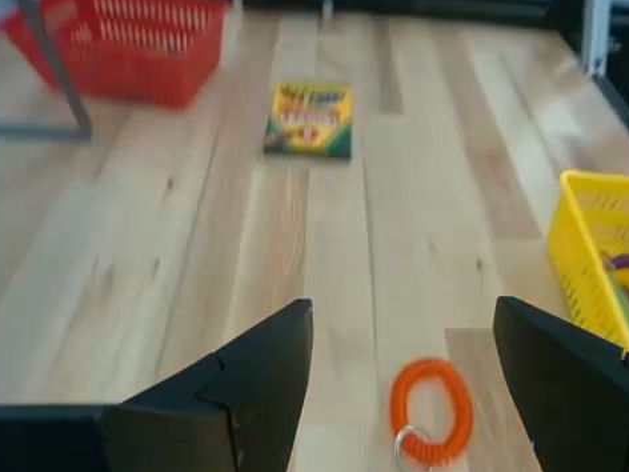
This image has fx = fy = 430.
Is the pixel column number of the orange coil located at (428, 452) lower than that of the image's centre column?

no

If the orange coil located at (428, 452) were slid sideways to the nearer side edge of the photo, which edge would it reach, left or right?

right

